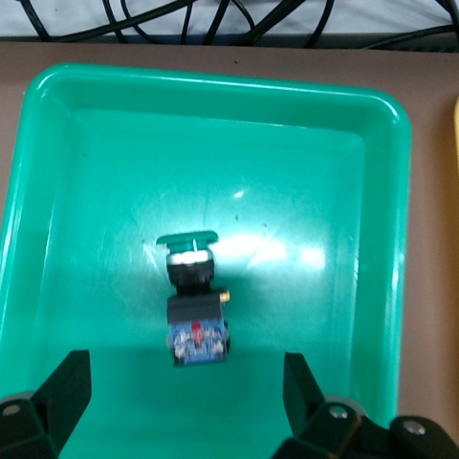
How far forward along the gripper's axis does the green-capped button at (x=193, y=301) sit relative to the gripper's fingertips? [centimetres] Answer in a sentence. The approach-axis offset between the TCP and the green-capped button at (x=193, y=301) is 5.6 centimetres.
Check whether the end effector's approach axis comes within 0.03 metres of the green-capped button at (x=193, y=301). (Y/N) Y
